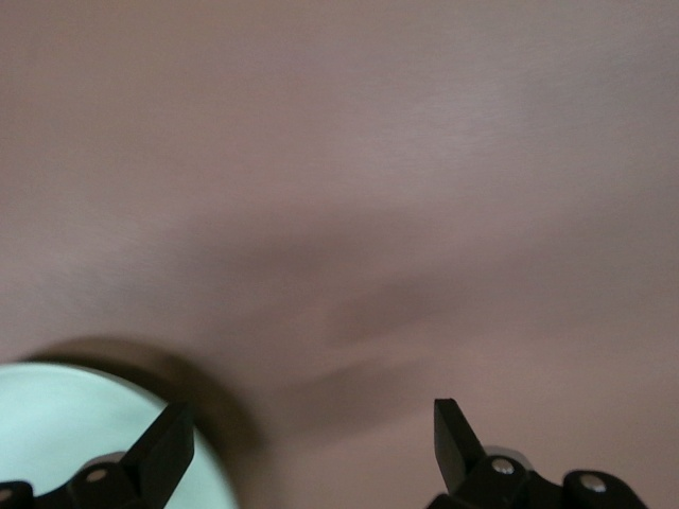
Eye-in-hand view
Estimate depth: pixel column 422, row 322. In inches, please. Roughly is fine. approximately 9 in
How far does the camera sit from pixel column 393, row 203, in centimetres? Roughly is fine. approximately 21 cm
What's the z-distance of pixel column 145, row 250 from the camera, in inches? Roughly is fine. approximately 8 in
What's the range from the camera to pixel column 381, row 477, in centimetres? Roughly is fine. approximately 24 cm
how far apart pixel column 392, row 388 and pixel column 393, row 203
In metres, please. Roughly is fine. approximately 0.10 m
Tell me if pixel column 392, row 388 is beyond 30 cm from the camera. no
